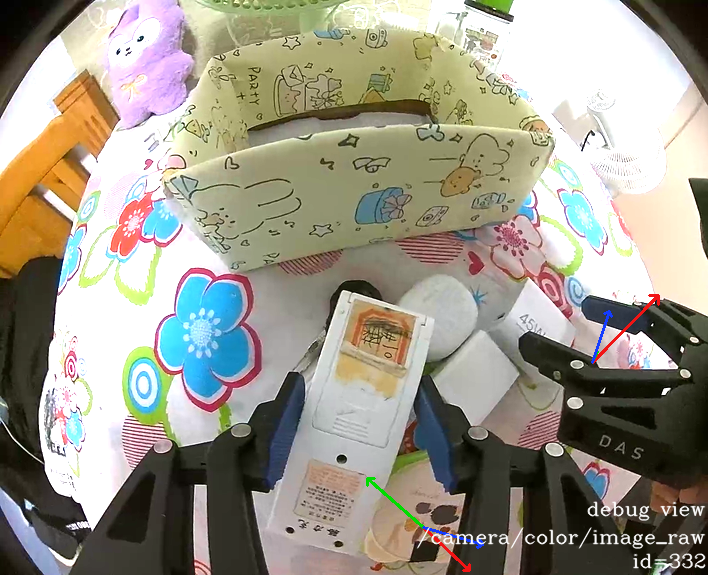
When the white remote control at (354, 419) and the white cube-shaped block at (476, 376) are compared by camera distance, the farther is the white cube-shaped block.
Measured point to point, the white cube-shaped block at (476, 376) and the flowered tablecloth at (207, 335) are 16.5 centimeters apart.
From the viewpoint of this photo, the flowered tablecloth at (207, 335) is 15.8 centimeters away.
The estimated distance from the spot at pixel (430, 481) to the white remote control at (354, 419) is 7.0 centimeters.
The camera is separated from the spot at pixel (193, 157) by 9.2 centimeters.
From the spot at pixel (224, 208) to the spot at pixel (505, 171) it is 14.0 centimeters.
